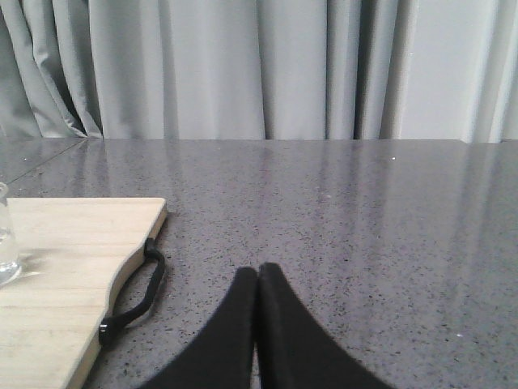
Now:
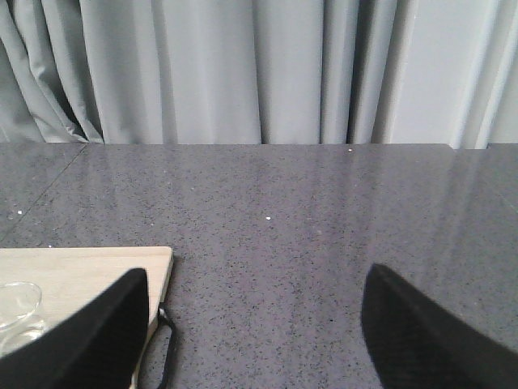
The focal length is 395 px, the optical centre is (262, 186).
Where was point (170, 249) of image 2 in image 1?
[163, 199]
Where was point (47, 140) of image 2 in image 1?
[44, 135]
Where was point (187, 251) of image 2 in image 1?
[182, 209]
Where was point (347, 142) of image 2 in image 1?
[355, 138]
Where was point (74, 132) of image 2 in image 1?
[72, 125]
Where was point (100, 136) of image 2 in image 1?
[99, 130]
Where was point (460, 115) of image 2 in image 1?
[470, 108]
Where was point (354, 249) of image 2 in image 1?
[368, 208]
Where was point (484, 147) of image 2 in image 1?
[497, 142]
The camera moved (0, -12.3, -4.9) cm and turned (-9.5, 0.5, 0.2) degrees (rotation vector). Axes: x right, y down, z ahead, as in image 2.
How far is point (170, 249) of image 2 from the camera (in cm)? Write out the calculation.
Same point in image 1: (163, 199)
Lens distortion: small
With the camera's turn undone = (163, 199) rotated by (9.5, -0.5, -0.2) degrees = (158, 134)
Disparity in y = 134 - 249 = -115 px
Pixels from centre = 134 - 186 = -52 px
Depth = (focal length * move down - pixels from centre * move ahead) / disparity = (395 * (-12.3) - (-52) * (-4.9)) / (-115) = (-4858.5 - 254.8) / (-115) = -5113.3 / (-115) = 44.5 cm
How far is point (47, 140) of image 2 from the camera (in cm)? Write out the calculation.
Same point in image 1: (44, 135)
Lens distortion: small
With the camera's turn undone = (44, 135) rotated by (9.5, -0.5, -0.2) degrees = (31, 67)
Disparity in y = 67 - 140 = -73 px
Pixels from centre = 67 - 186 = -119 px
Depth = (focal length * move down - pixels from centre * move ahead) / disparity = (395 * (-12.3) - (-119) * (-4.9)) / (-73) = (-4858.5 - 583.1) / (-73) = -5441.6 / (-73) = 74.5 cm
